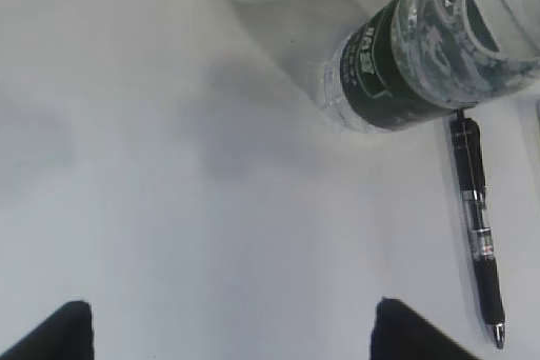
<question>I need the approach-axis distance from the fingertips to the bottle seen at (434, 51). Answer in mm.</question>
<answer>97 millimetres more.</answer>
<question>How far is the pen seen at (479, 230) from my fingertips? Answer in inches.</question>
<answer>9.4 inches in a straight line.</answer>
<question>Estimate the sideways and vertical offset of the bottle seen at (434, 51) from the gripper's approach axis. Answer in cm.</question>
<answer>Move the gripper 7.4 centimetres to the right and 5.6 centimetres up.</answer>
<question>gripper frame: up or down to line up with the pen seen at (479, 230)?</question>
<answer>For pointing at the pen seen at (479, 230), the required vertical shift in the gripper frame is down.</answer>
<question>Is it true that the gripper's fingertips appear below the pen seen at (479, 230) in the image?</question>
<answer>Yes.</answer>
